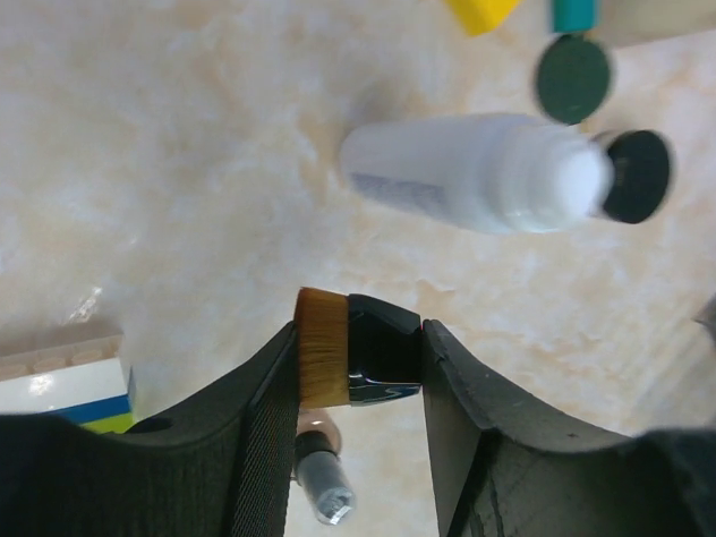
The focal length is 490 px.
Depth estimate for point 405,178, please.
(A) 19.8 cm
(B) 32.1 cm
A
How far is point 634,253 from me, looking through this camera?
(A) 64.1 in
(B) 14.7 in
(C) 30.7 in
B
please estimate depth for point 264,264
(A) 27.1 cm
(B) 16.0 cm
A
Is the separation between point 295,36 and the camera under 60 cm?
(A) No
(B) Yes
B
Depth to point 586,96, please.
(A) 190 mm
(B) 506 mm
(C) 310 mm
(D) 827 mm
C
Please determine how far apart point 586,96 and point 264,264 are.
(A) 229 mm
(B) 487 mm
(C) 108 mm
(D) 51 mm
A
